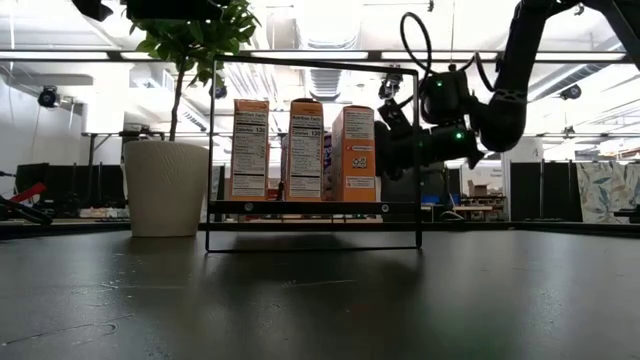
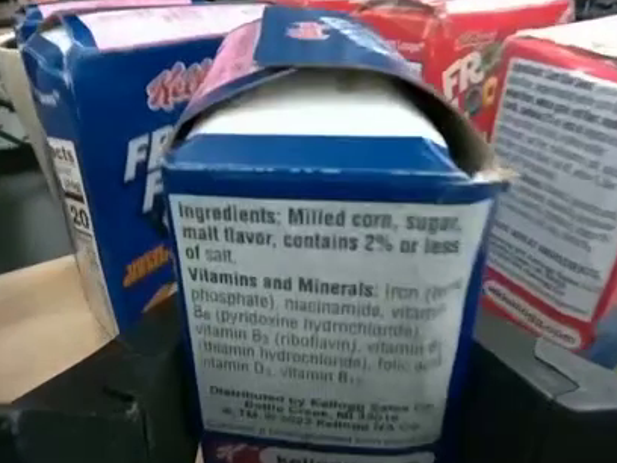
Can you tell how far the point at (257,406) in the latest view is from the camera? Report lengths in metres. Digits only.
0.075
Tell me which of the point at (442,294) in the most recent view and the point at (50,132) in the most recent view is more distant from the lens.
point at (50,132) in the most recent view
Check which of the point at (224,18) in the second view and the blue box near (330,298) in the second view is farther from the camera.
point at (224,18) in the second view
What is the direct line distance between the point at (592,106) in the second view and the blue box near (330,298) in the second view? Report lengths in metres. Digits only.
0.080
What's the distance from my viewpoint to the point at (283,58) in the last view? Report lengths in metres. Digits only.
0.068
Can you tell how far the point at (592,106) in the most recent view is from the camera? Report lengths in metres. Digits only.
0.107
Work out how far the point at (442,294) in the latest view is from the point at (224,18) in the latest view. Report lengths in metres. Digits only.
0.094
